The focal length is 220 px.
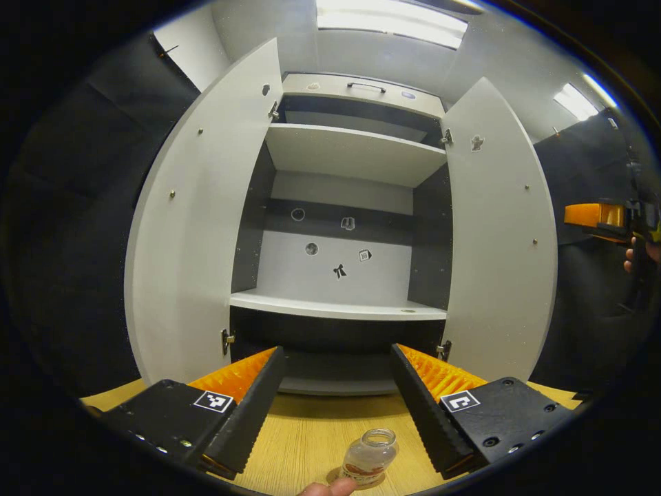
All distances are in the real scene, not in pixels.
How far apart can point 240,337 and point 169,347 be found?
29.9 cm

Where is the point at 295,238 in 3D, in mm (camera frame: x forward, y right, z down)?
(677, -111, -35)

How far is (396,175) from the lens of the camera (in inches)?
24.83

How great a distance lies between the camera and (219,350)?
31.7cm

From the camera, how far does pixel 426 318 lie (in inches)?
15.70

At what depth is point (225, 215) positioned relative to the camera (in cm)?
33.3

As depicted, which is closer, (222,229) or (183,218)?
(183,218)

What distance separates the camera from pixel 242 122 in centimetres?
30.2

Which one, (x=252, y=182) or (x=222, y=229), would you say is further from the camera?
(x=252, y=182)

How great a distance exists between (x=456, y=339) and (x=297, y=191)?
2.110 feet

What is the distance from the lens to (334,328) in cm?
63.4

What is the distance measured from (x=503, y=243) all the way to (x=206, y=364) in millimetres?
527

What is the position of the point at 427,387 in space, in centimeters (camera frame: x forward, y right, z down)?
(7.9, 4.7, 7.7)

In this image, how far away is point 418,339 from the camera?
512 mm

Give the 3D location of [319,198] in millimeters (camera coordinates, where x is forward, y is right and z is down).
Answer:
(689, -37, -182)

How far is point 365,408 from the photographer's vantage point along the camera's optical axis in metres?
0.446

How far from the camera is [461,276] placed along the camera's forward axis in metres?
0.390

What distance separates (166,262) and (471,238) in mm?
491

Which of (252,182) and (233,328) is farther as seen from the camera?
(252,182)

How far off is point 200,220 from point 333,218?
0.474 meters

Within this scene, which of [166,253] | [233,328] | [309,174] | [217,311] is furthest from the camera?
[309,174]

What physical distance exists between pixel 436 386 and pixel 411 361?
33 millimetres

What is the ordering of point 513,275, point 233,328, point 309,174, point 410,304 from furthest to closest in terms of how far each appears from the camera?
point 309,174 > point 410,304 > point 233,328 > point 513,275
